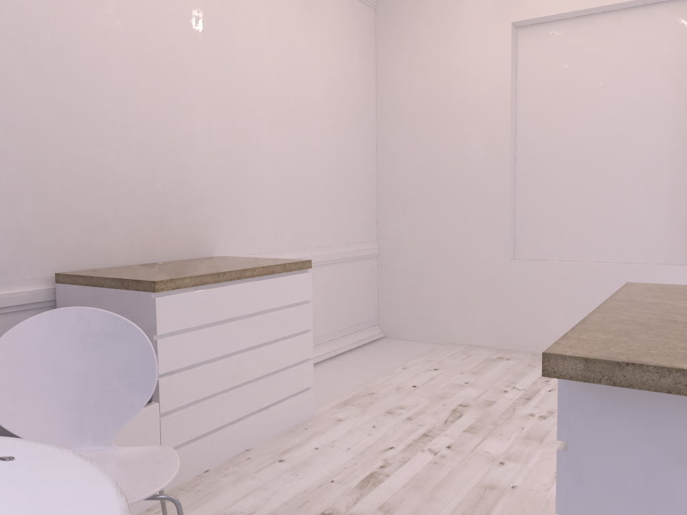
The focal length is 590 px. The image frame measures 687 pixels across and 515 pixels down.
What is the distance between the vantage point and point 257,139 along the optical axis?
3801mm

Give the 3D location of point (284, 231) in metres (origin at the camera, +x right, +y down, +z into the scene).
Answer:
(-0.40, -0.18, 4.07)

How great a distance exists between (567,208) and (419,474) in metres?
2.71

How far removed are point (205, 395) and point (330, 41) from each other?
2.98m

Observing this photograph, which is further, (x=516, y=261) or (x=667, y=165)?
(x=516, y=261)

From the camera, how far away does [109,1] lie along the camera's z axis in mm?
2860

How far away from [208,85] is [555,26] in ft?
8.66

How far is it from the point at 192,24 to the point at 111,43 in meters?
0.58

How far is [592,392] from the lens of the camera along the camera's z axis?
1.17m

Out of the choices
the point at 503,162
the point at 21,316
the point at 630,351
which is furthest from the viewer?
the point at 503,162

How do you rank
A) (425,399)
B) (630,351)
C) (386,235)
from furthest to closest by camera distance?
(386,235) → (425,399) → (630,351)

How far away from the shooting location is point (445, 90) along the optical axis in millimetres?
4743

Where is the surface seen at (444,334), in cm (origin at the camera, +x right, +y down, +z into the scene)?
(83, 64, 491)

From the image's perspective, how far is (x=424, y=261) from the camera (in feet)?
16.3

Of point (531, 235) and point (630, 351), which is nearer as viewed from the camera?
point (630, 351)

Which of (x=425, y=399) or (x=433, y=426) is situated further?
(x=425, y=399)

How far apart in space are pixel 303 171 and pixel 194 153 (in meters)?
1.04

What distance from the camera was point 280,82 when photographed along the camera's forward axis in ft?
13.0

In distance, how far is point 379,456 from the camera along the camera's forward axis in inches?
105

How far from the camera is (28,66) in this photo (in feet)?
8.33

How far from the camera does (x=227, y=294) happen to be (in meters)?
2.62

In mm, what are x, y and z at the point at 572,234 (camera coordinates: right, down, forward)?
(1710, -173, 4441)

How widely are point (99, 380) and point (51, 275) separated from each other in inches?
46.2
